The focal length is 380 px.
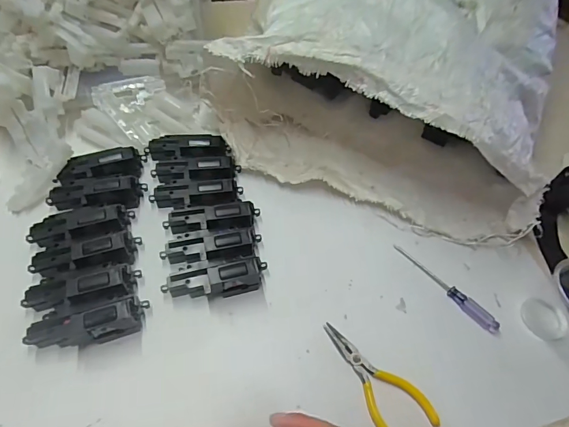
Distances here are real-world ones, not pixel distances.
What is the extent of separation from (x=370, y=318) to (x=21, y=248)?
15.03 inches

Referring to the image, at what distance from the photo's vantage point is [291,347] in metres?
0.376

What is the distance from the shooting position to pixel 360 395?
0.350 meters

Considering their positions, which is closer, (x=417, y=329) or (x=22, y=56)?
(x=417, y=329)

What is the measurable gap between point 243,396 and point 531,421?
0.259m

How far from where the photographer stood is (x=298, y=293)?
0.409m

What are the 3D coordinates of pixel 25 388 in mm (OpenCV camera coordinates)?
(-228, 154, 335)

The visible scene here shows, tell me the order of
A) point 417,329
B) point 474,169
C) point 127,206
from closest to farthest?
1. point 417,329
2. point 127,206
3. point 474,169

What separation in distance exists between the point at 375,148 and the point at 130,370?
1.239 ft

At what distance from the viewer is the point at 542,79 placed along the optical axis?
1.639ft

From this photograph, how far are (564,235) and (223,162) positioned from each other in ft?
1.361

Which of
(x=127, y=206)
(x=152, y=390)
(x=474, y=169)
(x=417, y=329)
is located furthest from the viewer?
(x=474, y=169)

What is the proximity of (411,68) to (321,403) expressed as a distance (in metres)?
0.340

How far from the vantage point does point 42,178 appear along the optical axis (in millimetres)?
440

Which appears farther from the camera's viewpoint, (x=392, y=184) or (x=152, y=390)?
(x=392, y=184)

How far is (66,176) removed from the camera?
1.469ft

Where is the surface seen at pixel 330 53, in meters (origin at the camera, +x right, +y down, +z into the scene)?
(0.045, -0.156, 0.371)

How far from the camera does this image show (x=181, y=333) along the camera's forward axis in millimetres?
376

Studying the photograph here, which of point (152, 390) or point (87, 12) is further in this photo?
point (87, 12)

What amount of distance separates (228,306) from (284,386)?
9.6cm

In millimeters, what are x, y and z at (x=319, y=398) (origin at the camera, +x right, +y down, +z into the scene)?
(33, 171, 350)

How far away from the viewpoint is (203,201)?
16.79 inches

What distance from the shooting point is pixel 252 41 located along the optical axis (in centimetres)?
38.7
